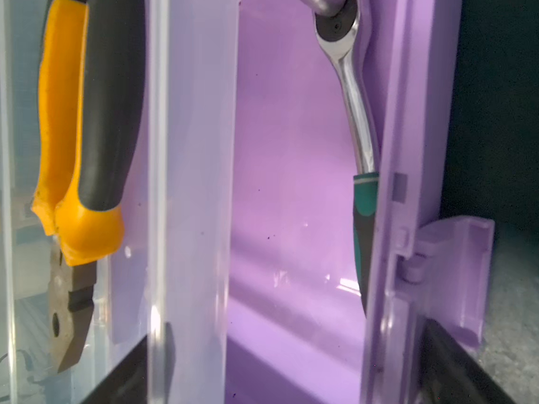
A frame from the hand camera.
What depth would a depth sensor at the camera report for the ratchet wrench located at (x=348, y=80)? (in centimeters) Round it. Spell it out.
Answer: Fourteen centimetres
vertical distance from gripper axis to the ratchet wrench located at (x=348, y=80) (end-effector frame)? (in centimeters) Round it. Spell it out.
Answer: Up by six centimetres
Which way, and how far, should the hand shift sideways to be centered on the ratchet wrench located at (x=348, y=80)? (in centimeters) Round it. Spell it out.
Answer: Right by three centimetres
